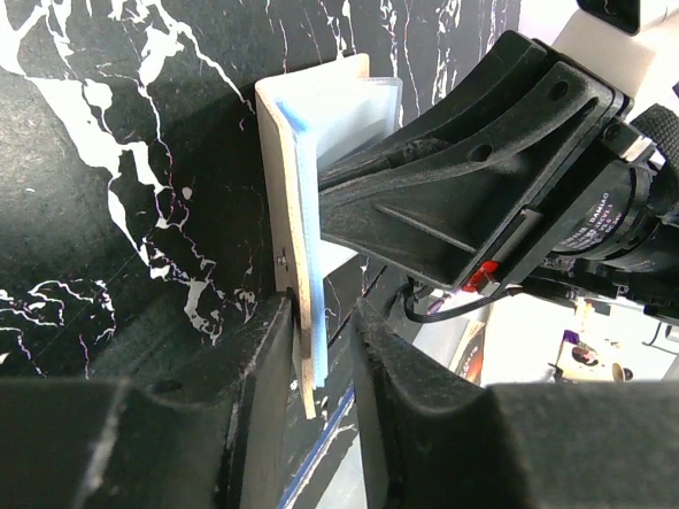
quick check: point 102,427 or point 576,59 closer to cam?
point 102,427

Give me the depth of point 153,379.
16.0 cm

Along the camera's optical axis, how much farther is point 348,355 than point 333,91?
11.8 cm

